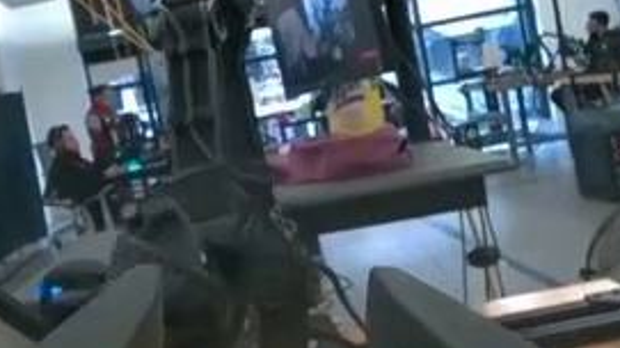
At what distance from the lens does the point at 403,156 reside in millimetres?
1170

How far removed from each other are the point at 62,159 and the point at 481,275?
413.8cm

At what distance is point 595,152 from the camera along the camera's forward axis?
471.1 centimetres

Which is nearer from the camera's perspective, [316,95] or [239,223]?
[239,223]

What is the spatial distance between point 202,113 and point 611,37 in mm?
5205

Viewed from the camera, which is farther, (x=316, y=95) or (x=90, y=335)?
(x=316, y=95)

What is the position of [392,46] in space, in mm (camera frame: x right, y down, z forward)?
(108, -175, 1046)

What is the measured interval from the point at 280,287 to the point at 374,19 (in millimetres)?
454

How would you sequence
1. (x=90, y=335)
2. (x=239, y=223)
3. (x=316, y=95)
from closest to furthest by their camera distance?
(x=90, y=335) → (x=239, y=223) → (x=316, y=95)

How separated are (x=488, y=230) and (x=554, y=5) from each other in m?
4.403

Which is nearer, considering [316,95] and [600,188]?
[316,95]

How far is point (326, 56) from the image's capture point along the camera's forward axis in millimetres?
1251

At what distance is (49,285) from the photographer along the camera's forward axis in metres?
1.075

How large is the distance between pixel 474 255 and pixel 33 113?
172.88 inches

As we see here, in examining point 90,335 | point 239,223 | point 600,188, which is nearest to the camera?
point 90,335

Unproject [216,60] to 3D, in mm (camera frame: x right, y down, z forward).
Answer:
(-78, -92, 601)

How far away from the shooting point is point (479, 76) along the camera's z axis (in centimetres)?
544.2

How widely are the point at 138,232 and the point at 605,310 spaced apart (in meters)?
0.542

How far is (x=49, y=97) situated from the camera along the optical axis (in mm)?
5189

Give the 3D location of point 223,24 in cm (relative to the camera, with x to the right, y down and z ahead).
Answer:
(-7.5, -12.6, 62.2)

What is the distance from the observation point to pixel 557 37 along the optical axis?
542.2 centimetres

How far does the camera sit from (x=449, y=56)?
17.950 feet

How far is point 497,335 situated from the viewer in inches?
3.39
